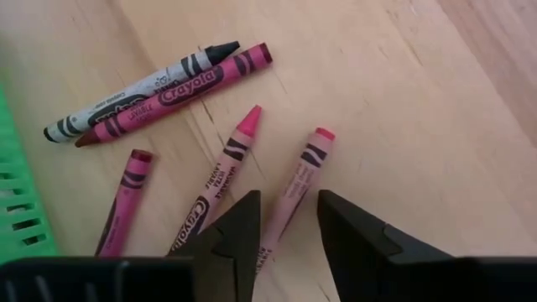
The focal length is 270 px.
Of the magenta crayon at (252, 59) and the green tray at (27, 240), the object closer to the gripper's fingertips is the magenta crayon.
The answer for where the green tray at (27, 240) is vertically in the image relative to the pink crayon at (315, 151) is down.
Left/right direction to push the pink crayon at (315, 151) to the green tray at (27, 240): left.
